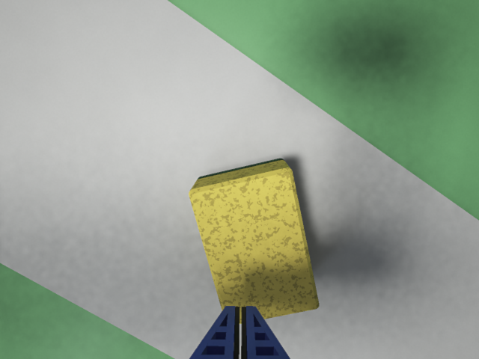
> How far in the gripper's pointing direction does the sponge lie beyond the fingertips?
26 millimetres
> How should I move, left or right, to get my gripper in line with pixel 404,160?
right
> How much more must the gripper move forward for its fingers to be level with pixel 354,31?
62 millimetres
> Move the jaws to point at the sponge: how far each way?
right: 8 millimetres / up: 29 millimetres
